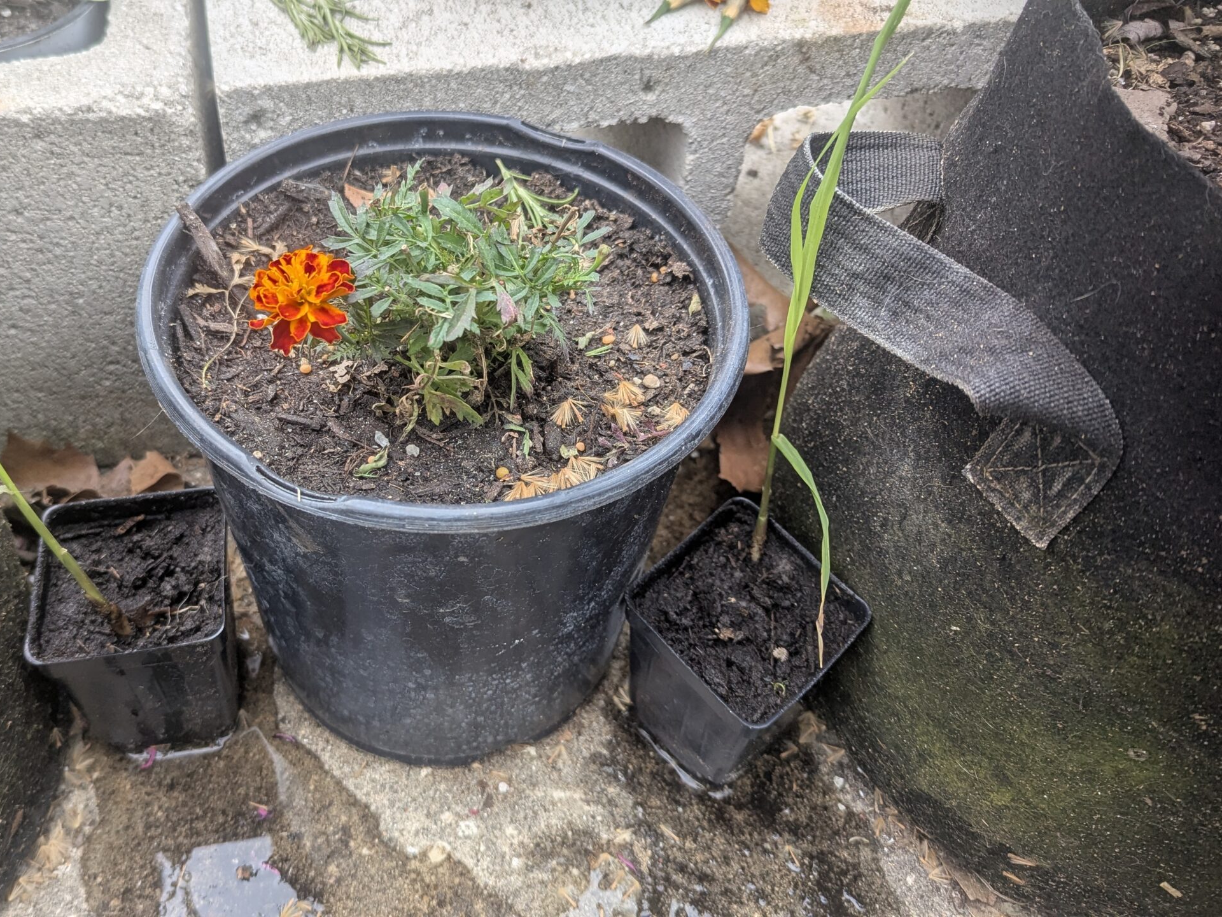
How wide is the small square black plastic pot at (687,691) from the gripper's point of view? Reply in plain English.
About 9.5 cm.
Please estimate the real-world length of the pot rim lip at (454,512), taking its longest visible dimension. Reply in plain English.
About 23.2 cm.
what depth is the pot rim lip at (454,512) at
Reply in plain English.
Around 44.3 cm.
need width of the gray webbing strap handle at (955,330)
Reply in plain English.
Close to 4.6 cm.
